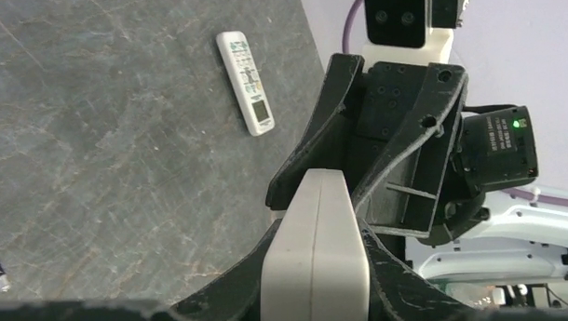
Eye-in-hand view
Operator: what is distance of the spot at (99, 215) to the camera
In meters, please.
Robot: About 0.340 m.
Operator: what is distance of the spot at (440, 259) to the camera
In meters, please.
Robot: About 0.501 m.
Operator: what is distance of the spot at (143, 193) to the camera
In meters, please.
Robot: About 0.381 m.
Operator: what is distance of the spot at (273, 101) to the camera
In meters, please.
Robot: About 0.605 m.
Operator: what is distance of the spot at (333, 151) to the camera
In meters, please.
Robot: About 0.234 m.
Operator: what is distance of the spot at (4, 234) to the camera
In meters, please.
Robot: About 0.282 m.
